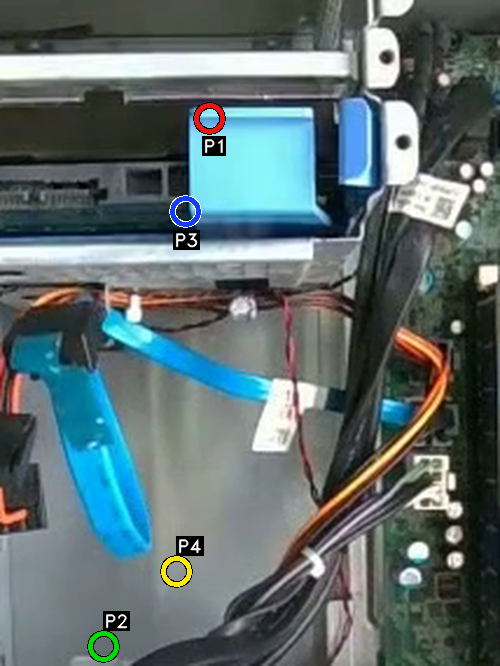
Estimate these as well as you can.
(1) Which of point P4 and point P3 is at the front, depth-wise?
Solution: point P3
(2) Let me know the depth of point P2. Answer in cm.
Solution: 34.6
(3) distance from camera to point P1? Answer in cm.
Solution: 19.7
